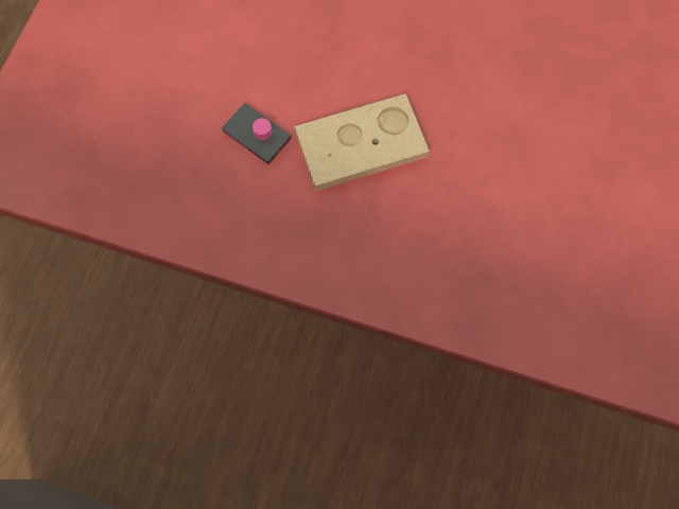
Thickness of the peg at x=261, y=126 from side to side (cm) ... 2.0 cm
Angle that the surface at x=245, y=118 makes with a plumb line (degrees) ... 90 degrees
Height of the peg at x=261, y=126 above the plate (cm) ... 1.2 cm
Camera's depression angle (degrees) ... 72 degrees
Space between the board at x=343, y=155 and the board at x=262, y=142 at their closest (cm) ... 0.6 cm
